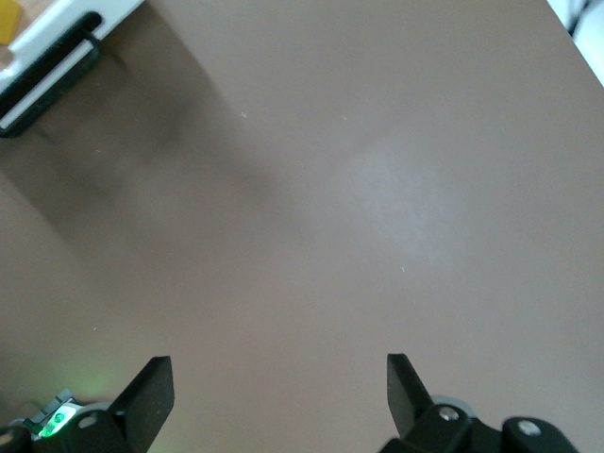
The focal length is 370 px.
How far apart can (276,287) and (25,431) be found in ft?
1.640

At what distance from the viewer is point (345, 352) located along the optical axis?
1.996 ft

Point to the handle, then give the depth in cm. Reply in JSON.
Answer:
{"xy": [47, 85], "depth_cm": 42.5}

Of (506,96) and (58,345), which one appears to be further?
(58,345)

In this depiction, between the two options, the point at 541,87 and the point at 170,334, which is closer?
the point at 541,87

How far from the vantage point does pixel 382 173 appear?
55.9 centimetres

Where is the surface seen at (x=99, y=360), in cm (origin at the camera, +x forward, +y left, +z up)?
(63.1, 35.7, -23.2)

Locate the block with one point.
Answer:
[8, 14]

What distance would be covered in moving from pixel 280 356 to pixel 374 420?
19.8cm

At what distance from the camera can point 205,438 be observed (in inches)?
25.47

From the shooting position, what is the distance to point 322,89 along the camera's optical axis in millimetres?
543

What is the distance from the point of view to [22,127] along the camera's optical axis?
0.448 m

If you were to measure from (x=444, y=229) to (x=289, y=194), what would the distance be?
0.816 feet

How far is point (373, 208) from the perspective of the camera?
0.568 metres

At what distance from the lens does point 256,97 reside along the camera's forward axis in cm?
54.9

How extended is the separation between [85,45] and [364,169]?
0.391 m

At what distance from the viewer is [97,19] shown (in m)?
0.399

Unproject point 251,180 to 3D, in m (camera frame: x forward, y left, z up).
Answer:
(0.570, 0.082, 0.074)
